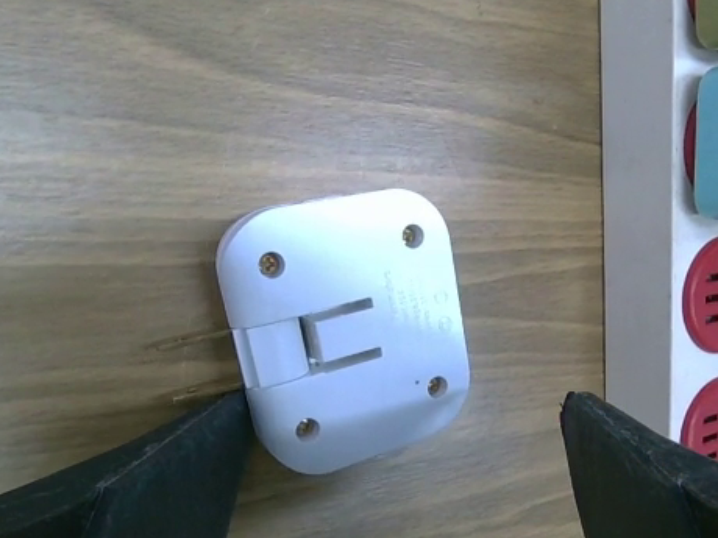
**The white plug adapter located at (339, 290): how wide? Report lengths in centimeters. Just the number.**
5.6

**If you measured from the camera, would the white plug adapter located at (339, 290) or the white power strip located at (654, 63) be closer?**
white plug adapter

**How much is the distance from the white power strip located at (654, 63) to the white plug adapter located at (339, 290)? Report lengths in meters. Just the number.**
0.113

